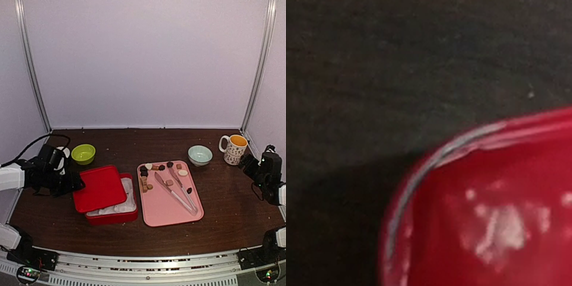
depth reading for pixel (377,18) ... 154 mm
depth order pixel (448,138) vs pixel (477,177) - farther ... pixel (448,138)
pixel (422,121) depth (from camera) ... 153 mm
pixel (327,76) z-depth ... 149 mm
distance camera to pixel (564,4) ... 169 mm
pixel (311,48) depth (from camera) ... 149 mm
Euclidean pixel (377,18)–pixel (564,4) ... 67 mm
